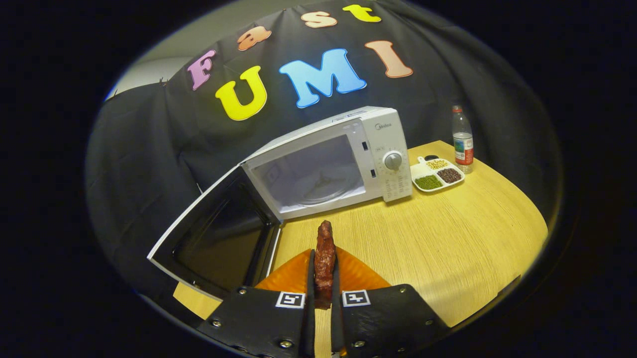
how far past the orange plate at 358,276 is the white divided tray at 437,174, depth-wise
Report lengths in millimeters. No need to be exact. 292
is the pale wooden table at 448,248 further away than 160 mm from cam yep
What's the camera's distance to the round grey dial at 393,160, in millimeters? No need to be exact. 307
